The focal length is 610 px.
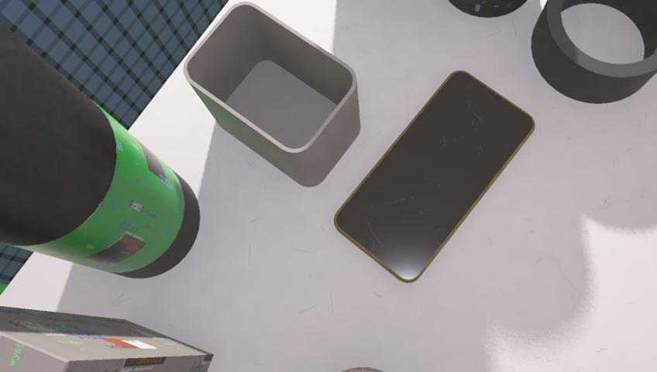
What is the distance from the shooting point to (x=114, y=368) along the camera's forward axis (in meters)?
0.28

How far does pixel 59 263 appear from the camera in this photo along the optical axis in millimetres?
470

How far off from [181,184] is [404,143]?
0.547 feet

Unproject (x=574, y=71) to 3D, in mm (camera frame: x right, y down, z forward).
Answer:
(175, -81, 436)

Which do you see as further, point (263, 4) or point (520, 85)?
point (263, 4)

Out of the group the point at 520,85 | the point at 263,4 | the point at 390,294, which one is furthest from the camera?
the point at 263,4

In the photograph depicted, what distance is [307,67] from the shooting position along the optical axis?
1.473 feet

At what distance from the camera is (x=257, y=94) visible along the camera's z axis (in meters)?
0.49

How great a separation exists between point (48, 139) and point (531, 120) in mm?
339

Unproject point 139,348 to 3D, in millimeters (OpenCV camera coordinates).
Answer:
(-103, 89, 337)

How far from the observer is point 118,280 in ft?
1.52

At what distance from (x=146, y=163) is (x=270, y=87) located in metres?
0.15

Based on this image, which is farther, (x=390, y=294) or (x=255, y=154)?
(x=255, y=154)

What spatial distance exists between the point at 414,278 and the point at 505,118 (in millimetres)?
139

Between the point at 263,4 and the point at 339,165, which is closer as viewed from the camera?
the point at 339,165

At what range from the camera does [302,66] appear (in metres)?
0.46

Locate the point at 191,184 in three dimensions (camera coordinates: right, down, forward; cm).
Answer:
(-10.6, -0.2, 47.7)

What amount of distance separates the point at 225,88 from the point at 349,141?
0.346 ft

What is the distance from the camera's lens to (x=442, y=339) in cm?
43.3

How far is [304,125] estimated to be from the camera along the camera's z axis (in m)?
0.48

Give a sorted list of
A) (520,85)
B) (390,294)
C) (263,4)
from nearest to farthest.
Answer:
1. (390,294)
2. (520,85)
3. (263,4)

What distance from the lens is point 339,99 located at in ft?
1.52

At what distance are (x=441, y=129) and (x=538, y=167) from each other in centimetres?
7.8
